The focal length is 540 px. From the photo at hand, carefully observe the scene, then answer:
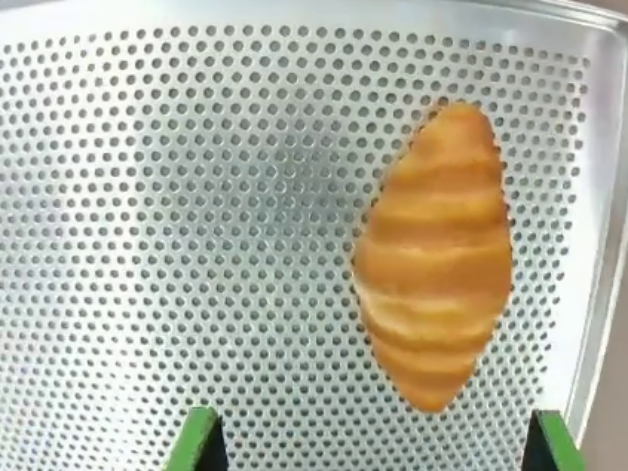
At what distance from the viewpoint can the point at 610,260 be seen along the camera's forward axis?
10.00 inches

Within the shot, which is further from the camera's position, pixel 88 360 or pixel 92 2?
pixel 88 360

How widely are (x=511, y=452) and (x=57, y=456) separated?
27.4cm

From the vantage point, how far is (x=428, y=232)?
21.1 cm

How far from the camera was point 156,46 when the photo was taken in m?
0.227

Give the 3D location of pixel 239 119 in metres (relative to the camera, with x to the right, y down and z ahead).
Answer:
(-0.034, -0.052, 0.236)

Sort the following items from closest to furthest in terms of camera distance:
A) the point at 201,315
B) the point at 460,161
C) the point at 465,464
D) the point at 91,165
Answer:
the point at 460,161 → the point at 91,165 → the point at 201,315 → the point at 465,464

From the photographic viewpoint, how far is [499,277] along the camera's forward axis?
0.214 m

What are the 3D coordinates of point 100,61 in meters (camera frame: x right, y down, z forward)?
(-0.100, -0.080, 0.227)

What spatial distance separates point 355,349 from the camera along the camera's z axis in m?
0.267

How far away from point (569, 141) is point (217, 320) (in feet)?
0.640

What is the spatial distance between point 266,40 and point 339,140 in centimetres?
5.6

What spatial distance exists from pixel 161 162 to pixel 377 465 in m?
0.201

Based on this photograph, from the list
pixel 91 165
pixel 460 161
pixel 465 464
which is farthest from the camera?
pixel 465 464

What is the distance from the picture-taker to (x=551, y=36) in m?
0.229

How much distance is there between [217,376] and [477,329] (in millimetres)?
135

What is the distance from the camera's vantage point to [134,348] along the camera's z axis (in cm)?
26.3

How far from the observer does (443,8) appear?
0.741 feet

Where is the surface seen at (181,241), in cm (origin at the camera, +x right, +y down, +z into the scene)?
(-6.2, 0.2, 24.9)

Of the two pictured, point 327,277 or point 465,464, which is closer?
point 327,277

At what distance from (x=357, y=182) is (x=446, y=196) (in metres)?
0.049

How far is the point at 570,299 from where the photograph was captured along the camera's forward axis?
265 mm

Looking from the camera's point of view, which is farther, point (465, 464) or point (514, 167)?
point (465, 464)
